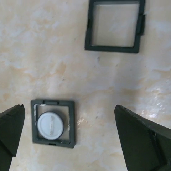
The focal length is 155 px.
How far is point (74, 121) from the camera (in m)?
0.228
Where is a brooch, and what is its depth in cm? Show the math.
Position in the image: (50, 125)
Endpoints: (50, 111), (50, 139)
Apparent size = 139 − 111 = 28 px
Real size ≈ 4.2 cm
Distance from the camera = focal length × real size ÷ apparent size = 155 × 4.2 ÷ 28 = 23.2 cm
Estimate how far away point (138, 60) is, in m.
0.198
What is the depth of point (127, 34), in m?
0.199
